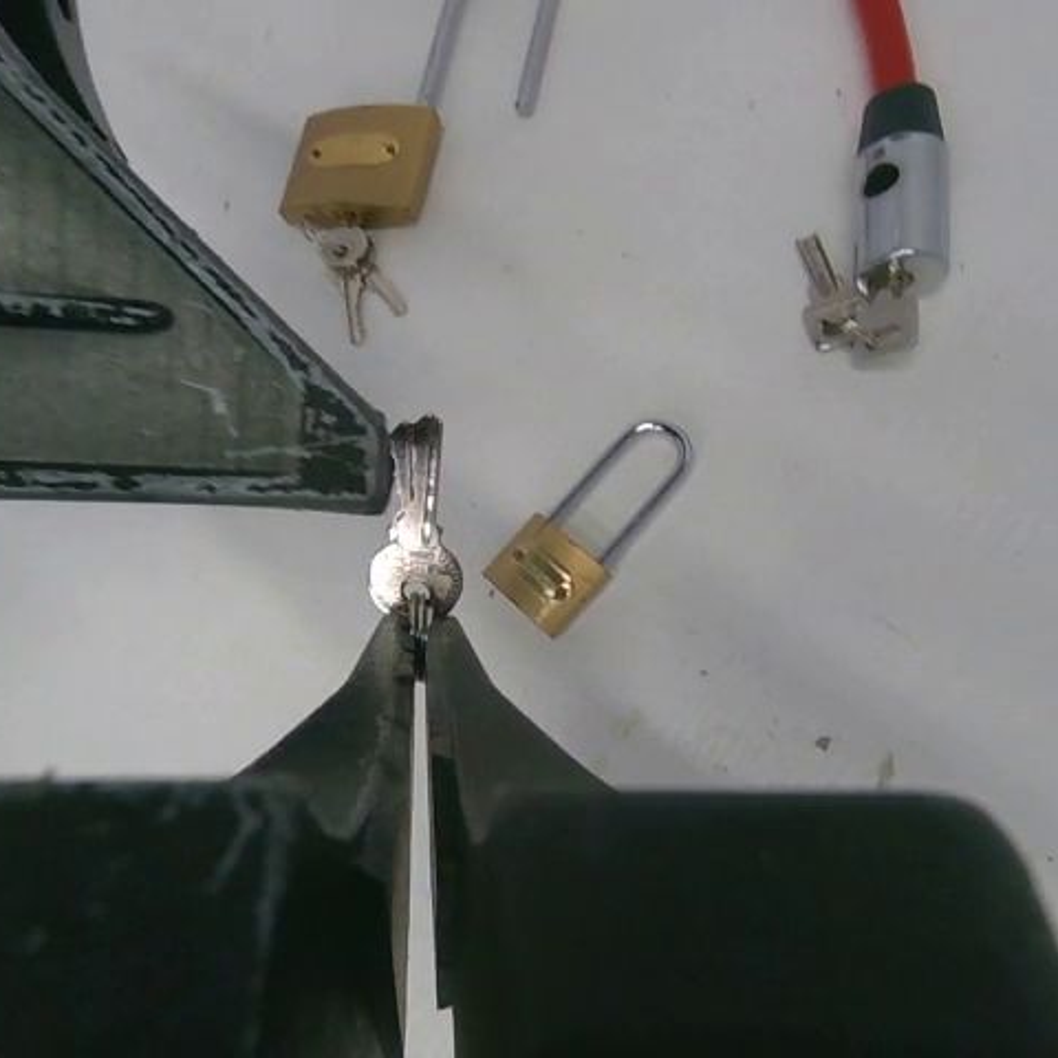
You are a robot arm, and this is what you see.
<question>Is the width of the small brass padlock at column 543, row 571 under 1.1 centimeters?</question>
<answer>no</answer>
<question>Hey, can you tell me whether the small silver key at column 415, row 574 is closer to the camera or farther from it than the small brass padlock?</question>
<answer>closer</answer>
